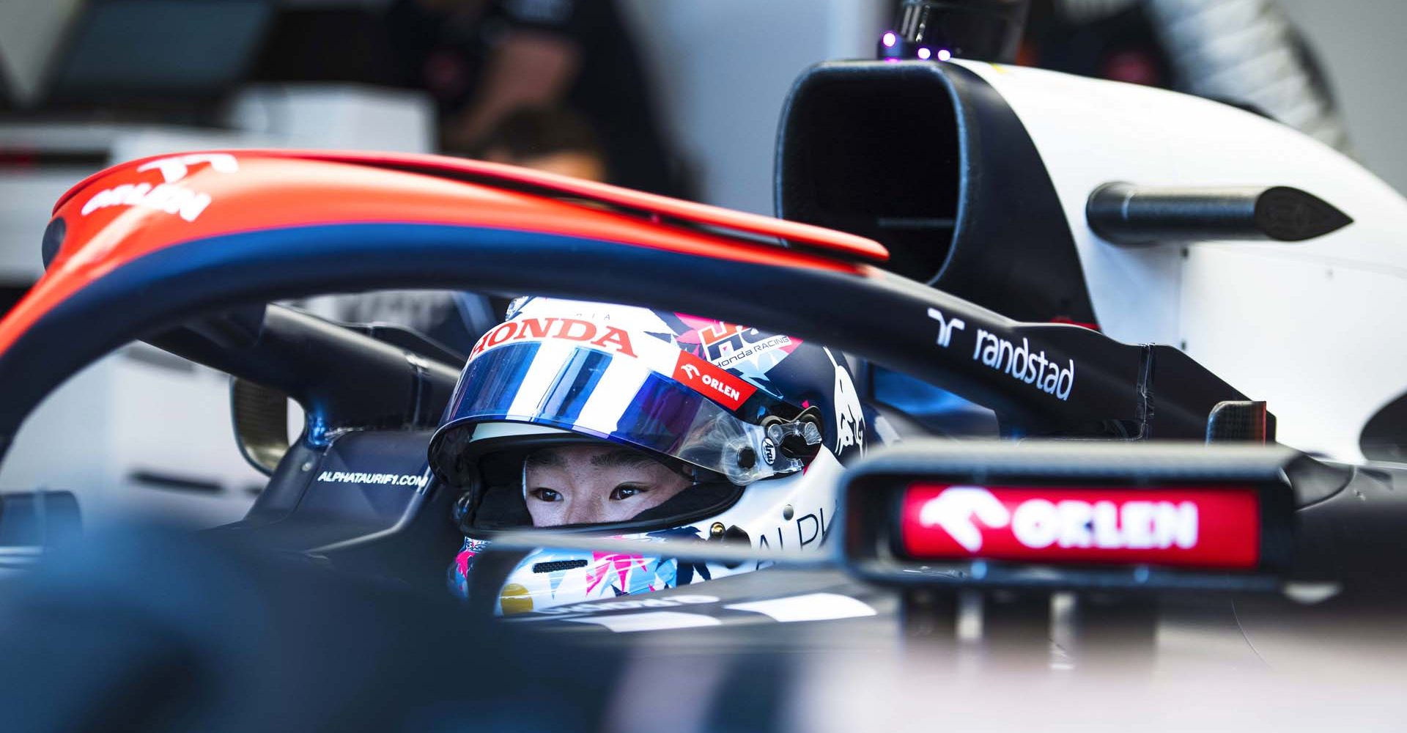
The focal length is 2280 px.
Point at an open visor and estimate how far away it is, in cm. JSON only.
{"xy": [608, 408], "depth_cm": 158.4}
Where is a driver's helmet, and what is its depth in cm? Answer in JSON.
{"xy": [640, 445], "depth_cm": 158.6}
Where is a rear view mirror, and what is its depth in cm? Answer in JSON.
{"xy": [259, 422], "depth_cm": 183.4}
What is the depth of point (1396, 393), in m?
1.68
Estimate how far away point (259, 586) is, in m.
1.17
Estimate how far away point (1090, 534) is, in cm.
106.6
